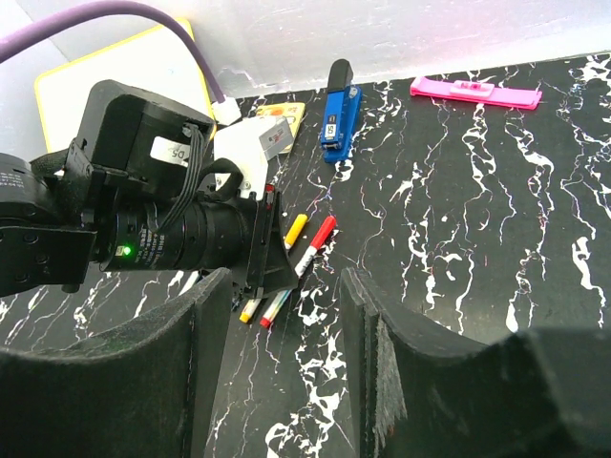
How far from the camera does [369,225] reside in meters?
0.421

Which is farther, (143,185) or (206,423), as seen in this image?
(143,185)

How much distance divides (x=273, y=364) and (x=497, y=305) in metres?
0.212

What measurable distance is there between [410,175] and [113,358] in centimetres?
42.6

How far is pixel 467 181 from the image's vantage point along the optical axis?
1.355 feet

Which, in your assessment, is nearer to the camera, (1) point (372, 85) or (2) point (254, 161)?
(2) point (254, 161)

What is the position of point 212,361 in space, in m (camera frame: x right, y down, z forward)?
(-0.028, 0.038, 0.112)

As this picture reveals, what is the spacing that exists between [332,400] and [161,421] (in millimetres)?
282

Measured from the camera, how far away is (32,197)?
19.3 cm

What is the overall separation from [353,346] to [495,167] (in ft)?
1.212

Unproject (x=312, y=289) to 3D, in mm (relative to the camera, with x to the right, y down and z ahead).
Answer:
(7, 60, 397)

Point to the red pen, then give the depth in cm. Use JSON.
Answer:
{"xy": [317, 239], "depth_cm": 41.6}

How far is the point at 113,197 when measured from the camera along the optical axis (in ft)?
0.733

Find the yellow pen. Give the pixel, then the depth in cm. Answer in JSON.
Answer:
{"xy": [294, 230], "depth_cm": 43.8}

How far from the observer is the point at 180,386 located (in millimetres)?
82

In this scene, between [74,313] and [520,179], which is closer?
[520,179]

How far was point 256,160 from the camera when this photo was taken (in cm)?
29.6

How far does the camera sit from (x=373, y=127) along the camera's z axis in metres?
0.512

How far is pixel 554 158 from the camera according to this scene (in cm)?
39.4
